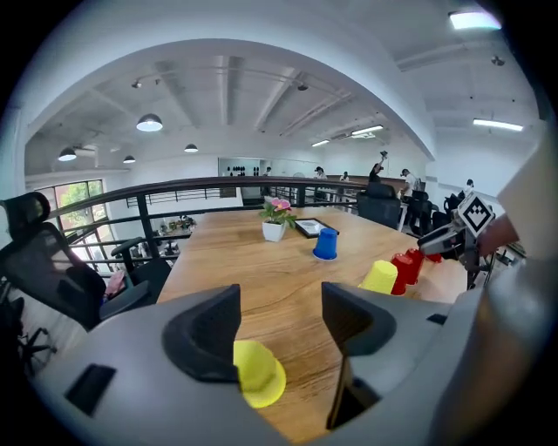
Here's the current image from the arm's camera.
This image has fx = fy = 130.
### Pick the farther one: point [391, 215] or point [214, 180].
point [391, 215]

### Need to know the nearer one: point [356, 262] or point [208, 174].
point [356, 262]

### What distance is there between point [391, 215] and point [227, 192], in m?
roughly 5.48 metres

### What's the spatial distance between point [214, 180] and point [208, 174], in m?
roughly 5.35 metres

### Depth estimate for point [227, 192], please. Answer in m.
roughly 5.28 metres

